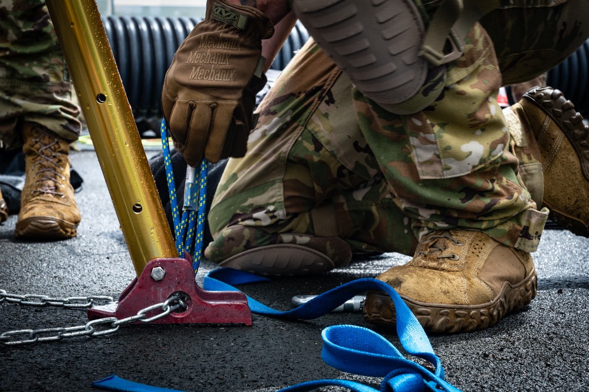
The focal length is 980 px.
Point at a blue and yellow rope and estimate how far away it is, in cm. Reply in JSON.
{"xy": [187, 216], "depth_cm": 164.8}
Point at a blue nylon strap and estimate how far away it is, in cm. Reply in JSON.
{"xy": [330, 303], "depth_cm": 160.1}
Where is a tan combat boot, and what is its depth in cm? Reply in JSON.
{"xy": [457, 283], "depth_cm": 162.6}
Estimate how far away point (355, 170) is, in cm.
190.7
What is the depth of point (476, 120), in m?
1.642
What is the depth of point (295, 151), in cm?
192.9
